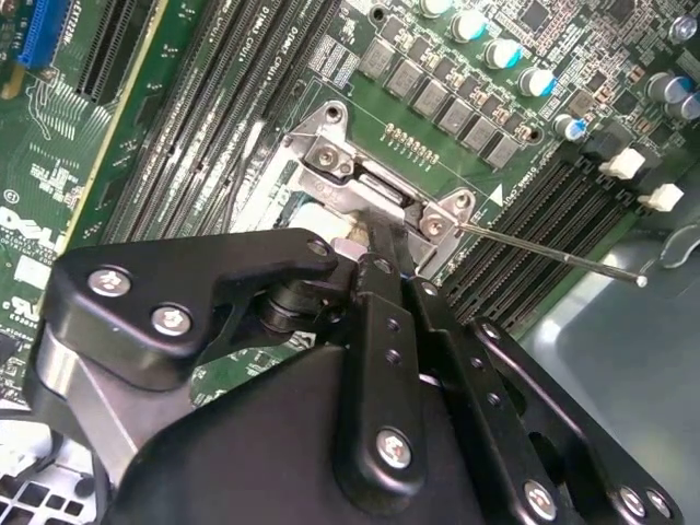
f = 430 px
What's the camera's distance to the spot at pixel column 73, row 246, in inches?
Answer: around 5.4 in
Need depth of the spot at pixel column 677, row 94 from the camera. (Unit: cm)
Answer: around 13.8 cm
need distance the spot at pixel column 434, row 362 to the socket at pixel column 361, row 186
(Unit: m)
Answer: around 0.074 m
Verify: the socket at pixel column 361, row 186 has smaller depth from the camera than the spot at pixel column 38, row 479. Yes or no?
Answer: yes
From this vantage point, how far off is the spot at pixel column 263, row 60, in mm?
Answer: around 137 mm
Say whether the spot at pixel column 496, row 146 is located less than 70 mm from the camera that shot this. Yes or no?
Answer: no
